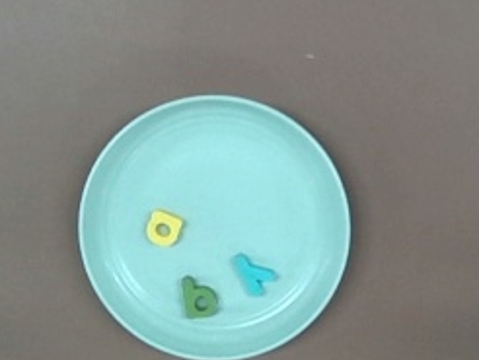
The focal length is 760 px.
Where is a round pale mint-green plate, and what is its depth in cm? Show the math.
Pixel: (250, 181)
Endpoints: (78, 228), (349, 228)
Span in pixels = 349 − 78 = 271 px
True span ≈ 19.9 cm
Depth = focal length × true span / span in pixels = 760 × 19.9 / 271 = 55.8 cm
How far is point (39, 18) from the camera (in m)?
0.559
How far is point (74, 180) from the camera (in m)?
0.575
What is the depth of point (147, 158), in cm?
56.2
